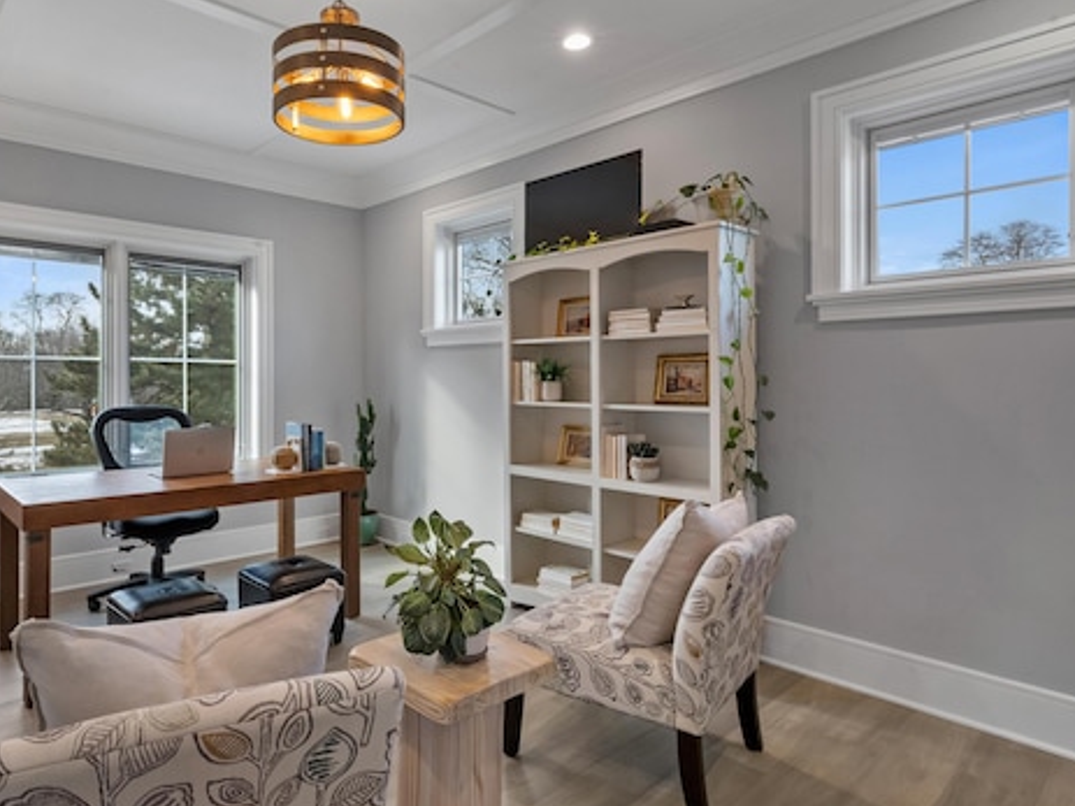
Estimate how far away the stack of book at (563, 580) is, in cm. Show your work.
Opposite edges: (536, 580), (589, 580)
Physical size ≈ 27.0 cm
Size in pixels = 589 − 536 = 53 px
Focal length ≈ 670 px
Depth = focal length × physical size / size in pixels = 670 × 27.0 / 53 = 341.3 cm
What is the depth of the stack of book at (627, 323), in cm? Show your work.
Opposite edges: (607, 323), (652, 320)
Physical size ≈ 21.2 cm
Size in pixels = √((652 − 607)² + (323 − 320)²) = 45 px
Depth = focal length × physical size / size in pixels = 670 × 21.2 / 45 = 315.6 cm
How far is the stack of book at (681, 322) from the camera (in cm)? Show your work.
Opposite edges: (656, 322), (707, 320)
Physical size ≈ 22.5 cm
Size in pixels = √((707 − 656)² + (322 − 320)²) = 51 px
Depth = focal length × physical size / size in pixels = 670 × 22.5 / 51 = 295.6 cm
